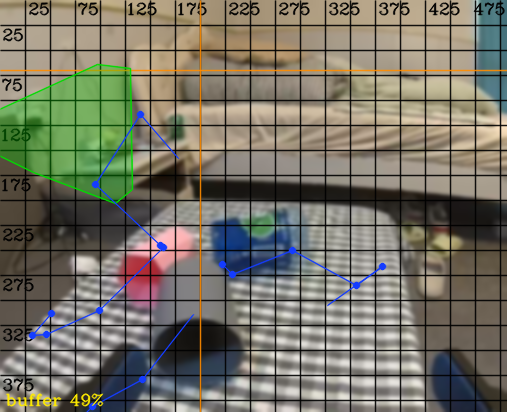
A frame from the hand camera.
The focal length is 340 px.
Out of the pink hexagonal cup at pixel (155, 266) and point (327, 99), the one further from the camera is point (327, 99).
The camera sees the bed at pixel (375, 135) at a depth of 1.4 metres.
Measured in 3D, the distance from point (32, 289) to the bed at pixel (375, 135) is 1.4 metres.
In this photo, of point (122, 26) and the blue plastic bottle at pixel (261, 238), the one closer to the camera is the blue plastic bottle at pixel (261, 238).
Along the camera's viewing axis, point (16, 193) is 0.9 metres out.
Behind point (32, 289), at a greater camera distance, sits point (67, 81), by 0.5 metres.
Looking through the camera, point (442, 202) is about 1.7 metres away.
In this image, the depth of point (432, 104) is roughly 1.7 metres.
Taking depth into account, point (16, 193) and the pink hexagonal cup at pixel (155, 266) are 0.9 metres apart.
